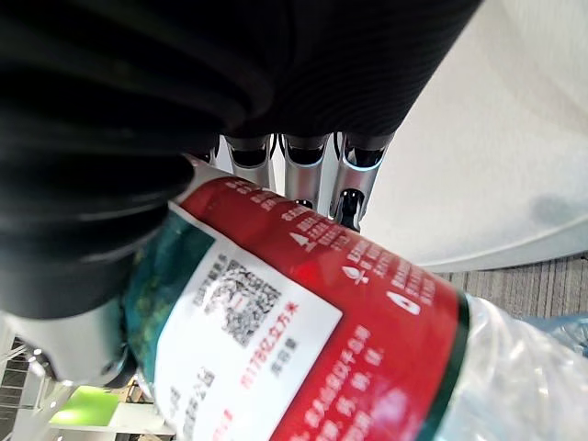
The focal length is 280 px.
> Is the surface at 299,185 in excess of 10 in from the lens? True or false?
false
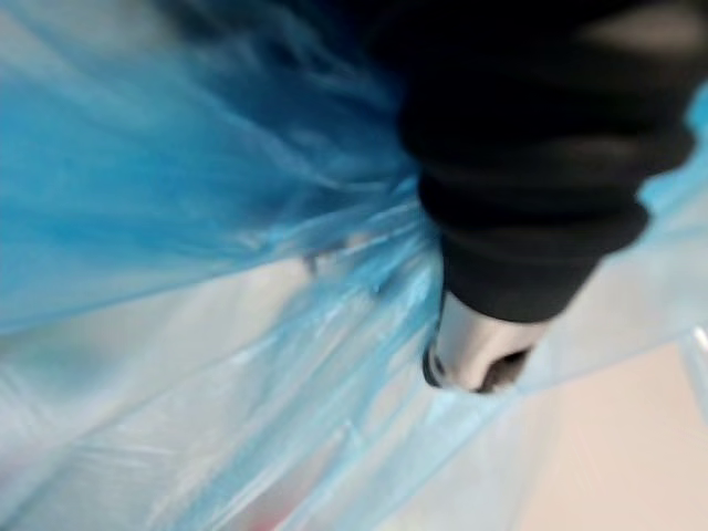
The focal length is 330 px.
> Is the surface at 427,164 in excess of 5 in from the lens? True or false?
false
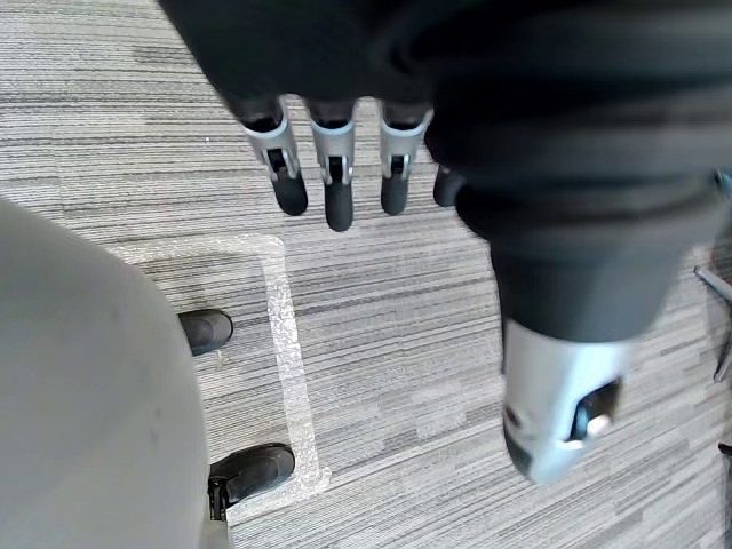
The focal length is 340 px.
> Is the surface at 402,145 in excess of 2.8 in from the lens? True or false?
true
